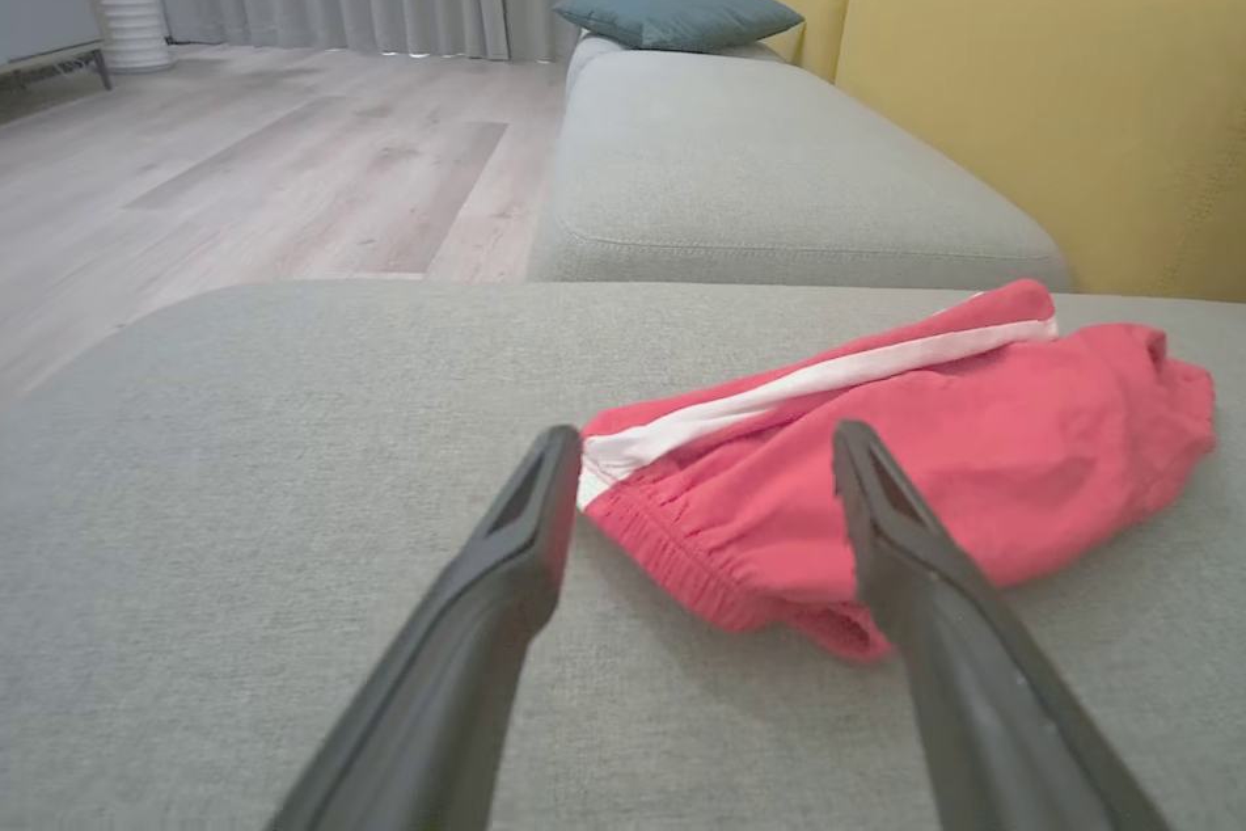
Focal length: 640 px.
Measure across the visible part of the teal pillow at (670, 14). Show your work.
Actual size ≈ 64.8 cm
Endpoints: (557, 14), (799, 14)
Size in pixels = 799 − 557 = 242 px
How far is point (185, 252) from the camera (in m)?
1.208
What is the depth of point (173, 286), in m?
1.091
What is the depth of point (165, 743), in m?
0.165
